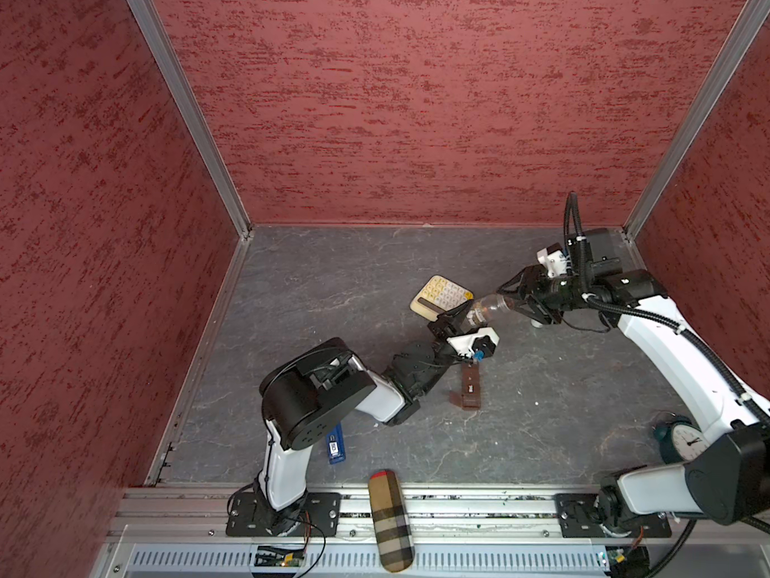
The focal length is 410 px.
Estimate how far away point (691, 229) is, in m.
1.008
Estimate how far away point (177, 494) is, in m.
0.797
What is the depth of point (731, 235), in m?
0.883
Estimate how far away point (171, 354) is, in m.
0.930
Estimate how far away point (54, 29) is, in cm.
62.5
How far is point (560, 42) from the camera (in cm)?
84.6
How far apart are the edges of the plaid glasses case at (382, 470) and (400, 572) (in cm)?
16.2
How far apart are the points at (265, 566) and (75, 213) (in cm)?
69.4
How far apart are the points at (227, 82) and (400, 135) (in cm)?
41.1
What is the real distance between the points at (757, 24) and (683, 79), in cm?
14.5
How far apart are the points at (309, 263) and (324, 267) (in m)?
0.046
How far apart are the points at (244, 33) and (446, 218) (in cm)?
69.3
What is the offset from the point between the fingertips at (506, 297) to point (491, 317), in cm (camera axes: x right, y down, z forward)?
-2.9, 3.9, 0.0
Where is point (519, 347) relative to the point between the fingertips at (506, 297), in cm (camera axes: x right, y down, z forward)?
7.2, 13.7, 18.6
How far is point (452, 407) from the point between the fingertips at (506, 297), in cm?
28.0
